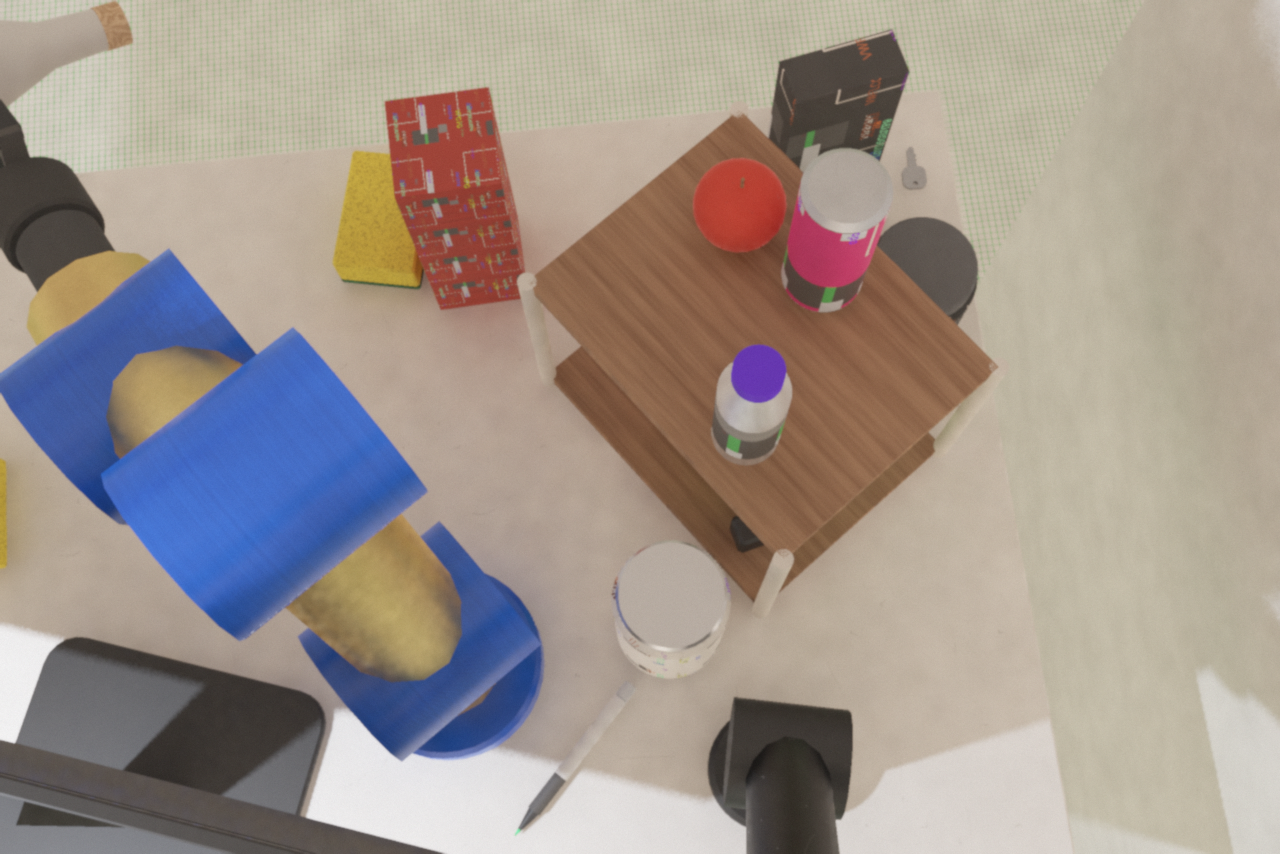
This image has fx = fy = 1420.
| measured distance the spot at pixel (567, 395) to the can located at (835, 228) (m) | 0.369 |
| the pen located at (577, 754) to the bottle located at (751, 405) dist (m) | 0.366 |
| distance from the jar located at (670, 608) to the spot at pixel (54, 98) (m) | 1.353 |
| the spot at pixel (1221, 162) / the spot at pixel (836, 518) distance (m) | 0.376 |
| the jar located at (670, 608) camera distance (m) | 0.937 |
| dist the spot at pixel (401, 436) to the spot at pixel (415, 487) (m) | 0.431 |
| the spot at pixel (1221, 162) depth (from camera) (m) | 1.009 |
